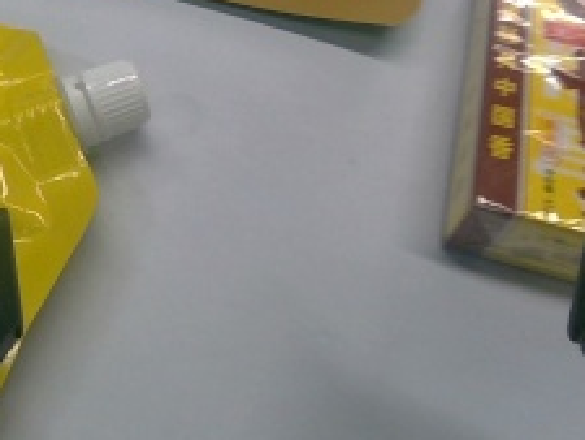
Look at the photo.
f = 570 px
Prompt: How far is the cap near column 105, row 92 from where the picture was taken?
Response: I'd say 16.4cm.

Prompt: Does the cap near column 105, row 92 fit in 5cm of space side to side?
Response: Yes.

